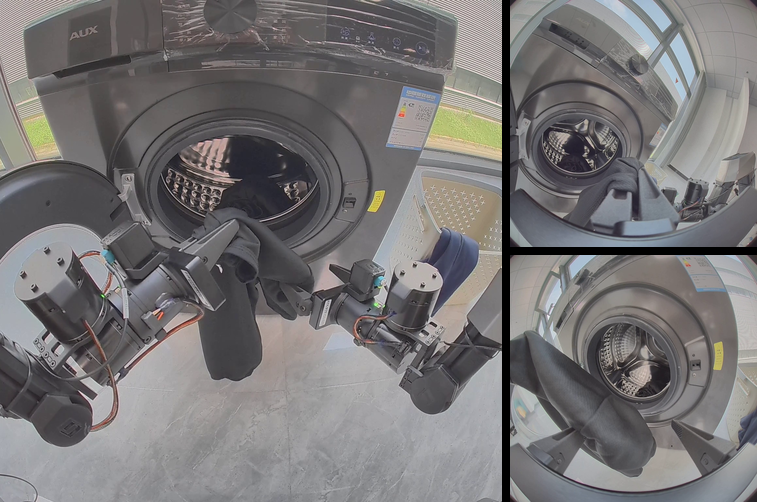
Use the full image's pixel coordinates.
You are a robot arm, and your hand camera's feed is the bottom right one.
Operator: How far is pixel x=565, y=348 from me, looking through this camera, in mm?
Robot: 298
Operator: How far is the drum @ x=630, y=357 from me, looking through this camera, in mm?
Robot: 525
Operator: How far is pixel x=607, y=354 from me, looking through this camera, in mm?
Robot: 530
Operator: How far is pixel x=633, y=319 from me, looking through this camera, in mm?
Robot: 149
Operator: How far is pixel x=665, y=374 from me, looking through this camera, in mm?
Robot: 494
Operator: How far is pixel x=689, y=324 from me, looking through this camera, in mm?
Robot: 117
